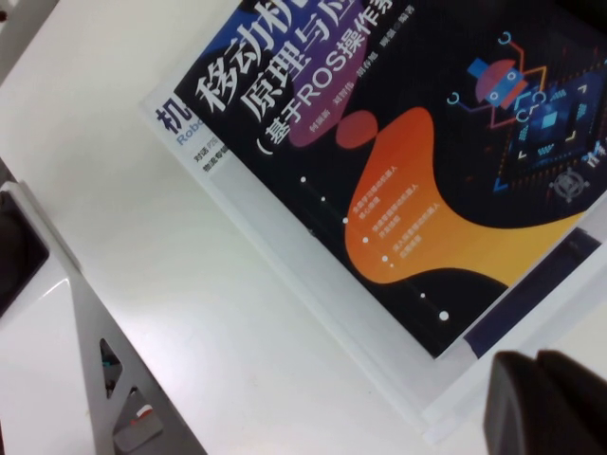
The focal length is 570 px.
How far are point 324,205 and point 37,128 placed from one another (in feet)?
0.958

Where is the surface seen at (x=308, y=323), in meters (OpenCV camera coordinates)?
(0.005, 0.055, 0.374)

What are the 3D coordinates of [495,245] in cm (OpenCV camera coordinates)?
(9.9, 0.3, 29.6)

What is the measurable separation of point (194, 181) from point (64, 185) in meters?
0.127

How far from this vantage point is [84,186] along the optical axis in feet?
1.524

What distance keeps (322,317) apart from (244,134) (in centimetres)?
12.8

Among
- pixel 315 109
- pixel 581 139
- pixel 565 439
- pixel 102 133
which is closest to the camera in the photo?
pixel 565 439

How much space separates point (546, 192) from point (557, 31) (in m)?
0.083

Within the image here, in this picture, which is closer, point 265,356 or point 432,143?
point 432,143

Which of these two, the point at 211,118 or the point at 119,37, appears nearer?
the point at 211,118

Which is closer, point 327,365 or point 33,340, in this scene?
point 327,365

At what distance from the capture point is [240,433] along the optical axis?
38.8 centimetres

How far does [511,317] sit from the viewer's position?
0.997ft

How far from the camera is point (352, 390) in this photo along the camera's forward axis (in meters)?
0.358

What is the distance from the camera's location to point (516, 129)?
29.9cm

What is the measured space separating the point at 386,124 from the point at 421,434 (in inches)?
7.14

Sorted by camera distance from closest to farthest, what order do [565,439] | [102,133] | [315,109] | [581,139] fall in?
[565,439], [581,139], [315,109], [102,133]

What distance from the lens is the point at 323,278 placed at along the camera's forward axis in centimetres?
34.3

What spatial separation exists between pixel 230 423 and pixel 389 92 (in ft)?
0.784

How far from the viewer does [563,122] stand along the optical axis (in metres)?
0.289

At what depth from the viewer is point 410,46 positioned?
1.081 feet

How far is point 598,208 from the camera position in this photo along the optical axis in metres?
0.292

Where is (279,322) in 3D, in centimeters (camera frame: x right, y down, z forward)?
(-1.5, 5.5, 38.3)
